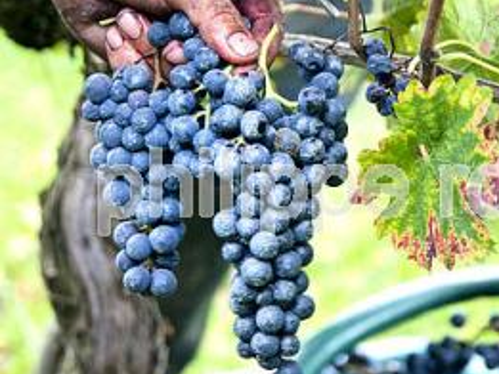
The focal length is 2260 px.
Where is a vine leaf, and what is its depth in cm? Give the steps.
Position in the image: (436, 172)
Edge pixels: (427, 268), (446, 75)
Span in pixels = √((446 − 427)² + (268 − 75)²) = 194 px
Physical span ≈ 9.7 cm
Depth = focal length × physical span / span in pixels = 2260 × 9.7 / 194 = 113.0 cm
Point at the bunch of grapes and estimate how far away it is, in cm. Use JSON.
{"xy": [232, 155], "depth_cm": 107.4}
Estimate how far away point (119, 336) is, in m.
1.707
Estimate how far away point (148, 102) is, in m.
1.123
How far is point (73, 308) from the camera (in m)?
1.713
